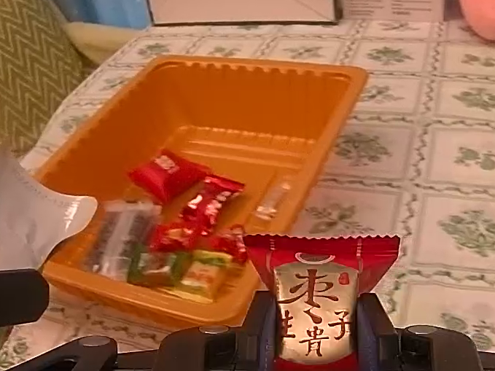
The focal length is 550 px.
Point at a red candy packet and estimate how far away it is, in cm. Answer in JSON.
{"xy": [168, 173], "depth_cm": 43.0}
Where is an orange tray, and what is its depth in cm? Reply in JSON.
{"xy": [262, 123], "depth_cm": 50.2}
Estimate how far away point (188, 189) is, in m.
0.448
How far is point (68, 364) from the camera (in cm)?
8.1
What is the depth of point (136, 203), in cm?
41.4
